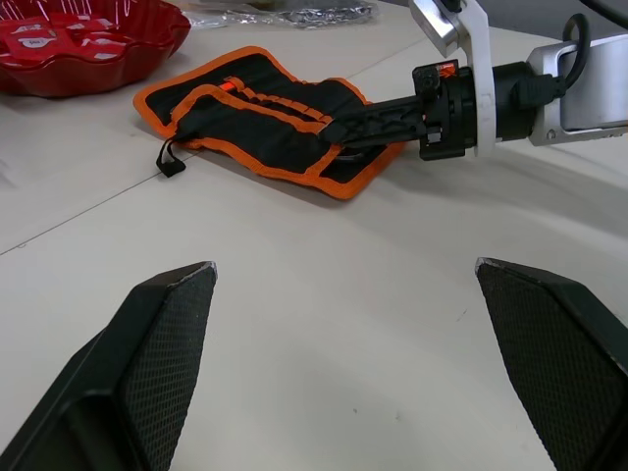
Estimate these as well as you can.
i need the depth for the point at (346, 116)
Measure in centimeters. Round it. I'd estimate 27 centimeters.
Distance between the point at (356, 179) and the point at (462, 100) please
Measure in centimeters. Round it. My estimate is 8 centimeters.
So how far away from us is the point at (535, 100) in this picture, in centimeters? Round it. Its depth is about 22 centimeters.
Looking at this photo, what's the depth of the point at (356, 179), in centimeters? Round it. It's 26 centimeters away.
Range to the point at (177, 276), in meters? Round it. It's about 0.08 meters away.
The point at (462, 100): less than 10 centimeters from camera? no
